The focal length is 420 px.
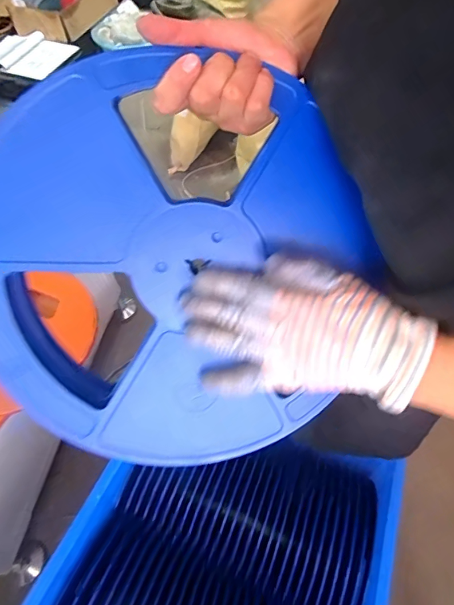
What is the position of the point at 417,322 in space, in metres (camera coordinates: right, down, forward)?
(0.132, 0.013, 0.278)

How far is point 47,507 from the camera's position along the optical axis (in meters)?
1.124

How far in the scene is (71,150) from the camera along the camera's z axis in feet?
1.005

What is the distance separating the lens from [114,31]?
6.502 feet

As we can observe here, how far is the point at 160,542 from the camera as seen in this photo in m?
0.764

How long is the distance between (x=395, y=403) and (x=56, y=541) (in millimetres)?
1095

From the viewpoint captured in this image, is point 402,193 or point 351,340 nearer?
point 402,193

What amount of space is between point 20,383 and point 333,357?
0.751 ft

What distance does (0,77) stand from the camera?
189.3cm

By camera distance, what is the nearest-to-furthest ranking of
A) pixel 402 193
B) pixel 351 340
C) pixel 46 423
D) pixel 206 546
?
1. pixel 402 193
2. pixel 351 340
3. pixel 46 423
4. pixel 206 546

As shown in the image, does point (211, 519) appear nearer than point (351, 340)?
No

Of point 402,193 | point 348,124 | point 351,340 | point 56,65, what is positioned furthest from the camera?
point 56,65

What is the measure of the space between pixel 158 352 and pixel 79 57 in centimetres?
212.1

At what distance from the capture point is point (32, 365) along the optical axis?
0.332 m

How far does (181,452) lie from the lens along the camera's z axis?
14.18 inches

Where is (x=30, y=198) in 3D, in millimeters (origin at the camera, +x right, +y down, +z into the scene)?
(-139, -76, 310)

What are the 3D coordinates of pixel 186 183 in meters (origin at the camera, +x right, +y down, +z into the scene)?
(-0.158, -0.490, 1.693)

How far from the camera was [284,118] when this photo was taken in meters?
0.312

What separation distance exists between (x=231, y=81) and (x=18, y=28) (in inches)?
90.17

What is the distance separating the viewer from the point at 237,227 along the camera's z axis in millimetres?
321

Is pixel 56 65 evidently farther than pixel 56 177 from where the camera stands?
Yes

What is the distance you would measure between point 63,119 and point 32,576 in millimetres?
1125

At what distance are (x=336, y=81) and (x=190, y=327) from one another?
20.5 cm
